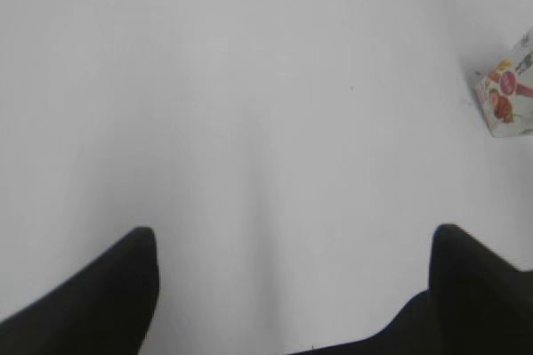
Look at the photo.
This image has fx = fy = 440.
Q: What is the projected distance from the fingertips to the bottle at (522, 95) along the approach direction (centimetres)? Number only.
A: 21.7
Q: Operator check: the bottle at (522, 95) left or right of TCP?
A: right
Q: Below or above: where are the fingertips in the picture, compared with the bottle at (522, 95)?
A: below
